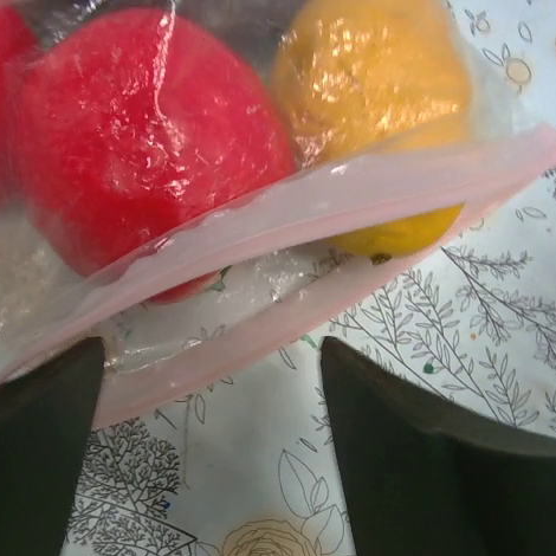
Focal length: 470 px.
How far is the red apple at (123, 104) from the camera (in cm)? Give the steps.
Physical span ≈ 6.1 cm
Opposite edges: (84, 26), (182, 223)
Span in the image = √((182 - 84)² + (223 - 26)²) = 220 px
Depth = focal length × physical span / span in the image = 470 × 6.1 / 220 = 13.0 cm
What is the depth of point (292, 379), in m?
0.176
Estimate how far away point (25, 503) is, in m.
0.090
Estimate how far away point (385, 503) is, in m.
0.094
